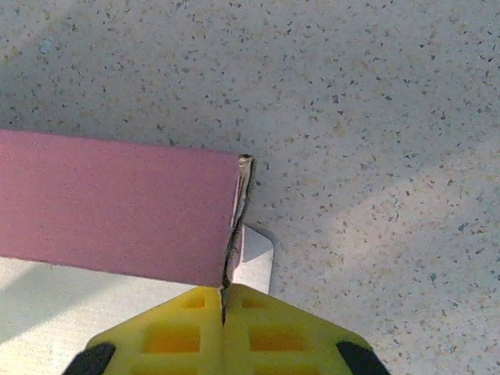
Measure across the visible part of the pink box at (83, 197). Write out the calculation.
Physical size ≈ 2.6 cm
Endpoints: (75, 266), (90, 139)
Size in pixels = sqrt((90 - 75)^2 + (266 - 139)^2) = 128 px
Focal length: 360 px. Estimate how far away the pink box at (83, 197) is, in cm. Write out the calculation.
Distance = focal length * physical size / size in pixels = 360 * 2.6 / 128 = 7.3 cm
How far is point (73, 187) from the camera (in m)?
0.074
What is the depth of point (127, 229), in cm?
7.2
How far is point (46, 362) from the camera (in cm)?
21.4
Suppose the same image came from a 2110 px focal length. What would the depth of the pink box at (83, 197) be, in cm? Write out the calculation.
Distance = focal length * physical size / size in pixels = 2110 * 2.6 / 128 = 42.9 cm
